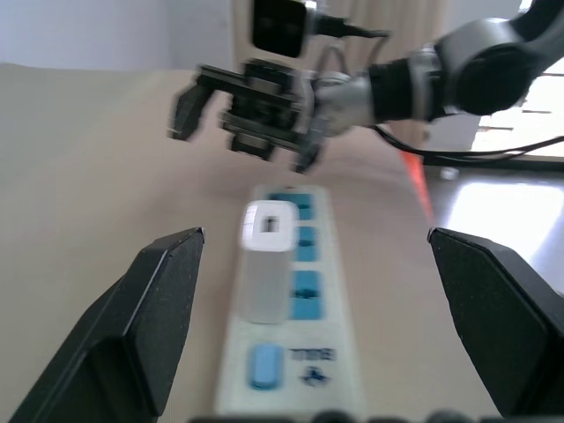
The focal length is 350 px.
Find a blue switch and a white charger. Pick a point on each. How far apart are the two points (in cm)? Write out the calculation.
Blue switch: pixel (267, 356), depth ≈ 14.7 cm
White charger: pixel (269, 233), depth ≈ 15.0 cm
Difference in the image plane ≈ 5.2 cm
Depth difference = 15.0 − 14.7 = 0.3 cm
Distance = √(difference in the image plane² + depth difference²) = √(5.2² + 0.3²) = 5.2 cm
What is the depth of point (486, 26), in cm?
26.9
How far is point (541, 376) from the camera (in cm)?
6.2
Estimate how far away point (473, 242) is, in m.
0.083
